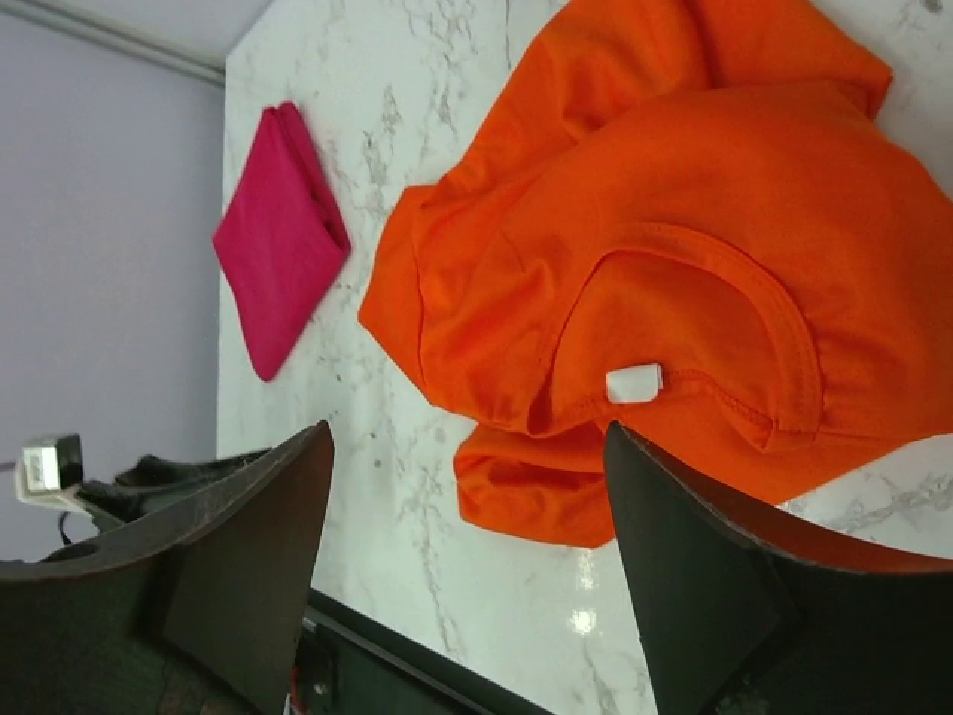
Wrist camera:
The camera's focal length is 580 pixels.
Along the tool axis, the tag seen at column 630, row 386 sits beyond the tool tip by 90 millimetres.
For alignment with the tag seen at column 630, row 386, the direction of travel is right.
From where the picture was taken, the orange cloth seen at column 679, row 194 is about 257 millimetres away.
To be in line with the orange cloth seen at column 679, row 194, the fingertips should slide 94 millimetres to the right.
